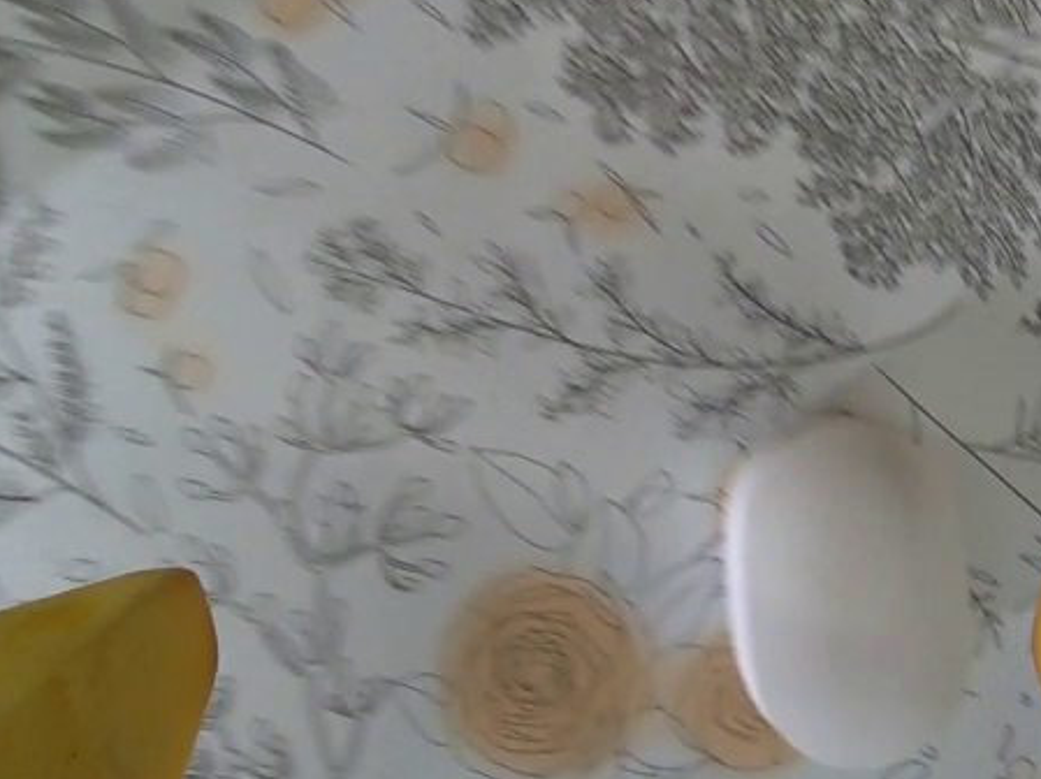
<question>Which image half, left or right, should the arm drop a lid in so it is on the other side from the charging case at (845, 583)?</question>
<answer>left</answer>
<question>Starting at the middle of the photo, does the path to the charging case at (845, 583) head away from or towards the right border?</question>
<answer>towards</answer>
